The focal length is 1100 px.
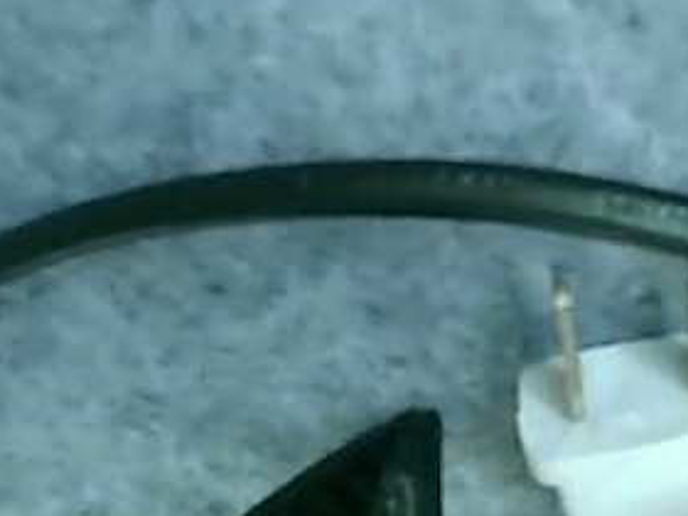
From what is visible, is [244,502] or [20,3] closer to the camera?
[20,3]

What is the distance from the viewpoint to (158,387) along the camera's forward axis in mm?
119

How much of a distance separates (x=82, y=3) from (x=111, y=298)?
3.0 centimetres

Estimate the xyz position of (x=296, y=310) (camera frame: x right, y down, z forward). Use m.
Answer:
(-0.005, 0.005, 0.111)

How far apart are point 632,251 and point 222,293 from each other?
0.131 ft

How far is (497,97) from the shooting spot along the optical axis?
0.10m

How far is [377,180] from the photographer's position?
9.8 centimetres

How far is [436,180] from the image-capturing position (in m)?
0.10

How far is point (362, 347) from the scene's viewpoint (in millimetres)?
112

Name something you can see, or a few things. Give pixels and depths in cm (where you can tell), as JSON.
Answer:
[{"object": "black cord", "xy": [335, 190]}, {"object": "white two-prong plug", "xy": [645, 421], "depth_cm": 10.2}]

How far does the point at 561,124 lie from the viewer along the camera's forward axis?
0.10 meters

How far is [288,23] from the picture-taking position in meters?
0.10

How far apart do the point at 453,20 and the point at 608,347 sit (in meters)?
0.04

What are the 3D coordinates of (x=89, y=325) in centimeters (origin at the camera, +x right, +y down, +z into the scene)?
(-2.5, 0.7, 11.6)

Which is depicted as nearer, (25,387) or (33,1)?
(33,1)

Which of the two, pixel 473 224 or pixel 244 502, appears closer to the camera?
pixel 473 224

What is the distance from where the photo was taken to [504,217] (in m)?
0.10
